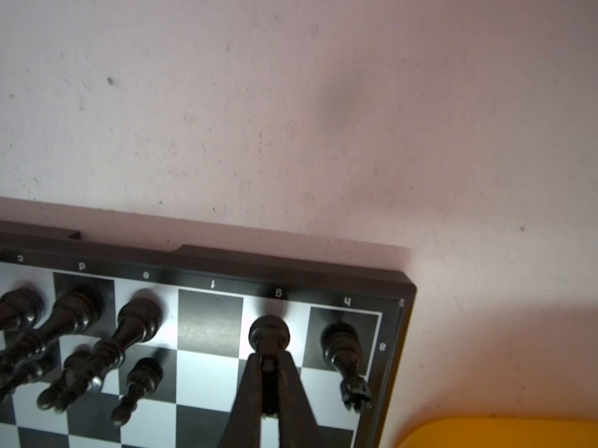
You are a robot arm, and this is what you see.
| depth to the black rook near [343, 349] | 4.5 in |
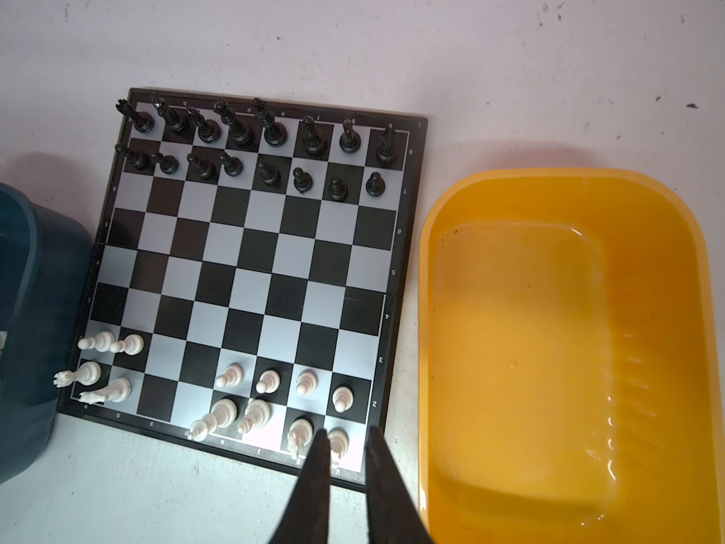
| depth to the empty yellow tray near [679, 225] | 7.7 in |
